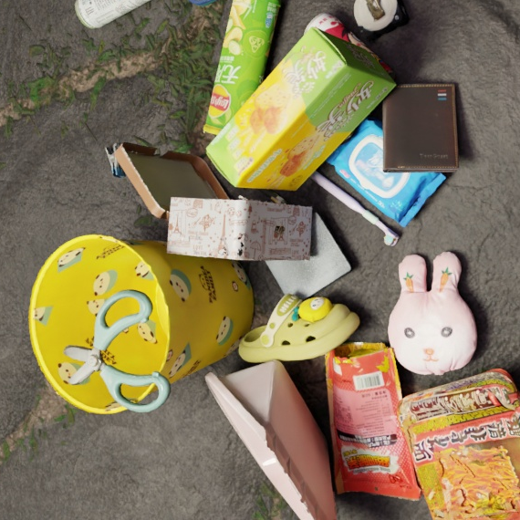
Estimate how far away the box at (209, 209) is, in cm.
115.9
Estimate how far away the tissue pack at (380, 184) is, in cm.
112.5
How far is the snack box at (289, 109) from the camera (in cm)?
105.4
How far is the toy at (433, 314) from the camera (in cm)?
109.8
